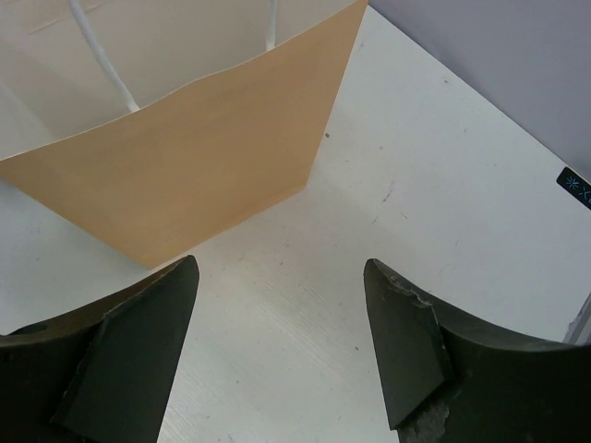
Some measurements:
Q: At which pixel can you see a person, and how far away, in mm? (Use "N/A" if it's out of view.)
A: N/A
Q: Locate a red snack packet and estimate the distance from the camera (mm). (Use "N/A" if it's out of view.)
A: N/A
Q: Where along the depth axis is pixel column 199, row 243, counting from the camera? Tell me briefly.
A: About 414 mm.
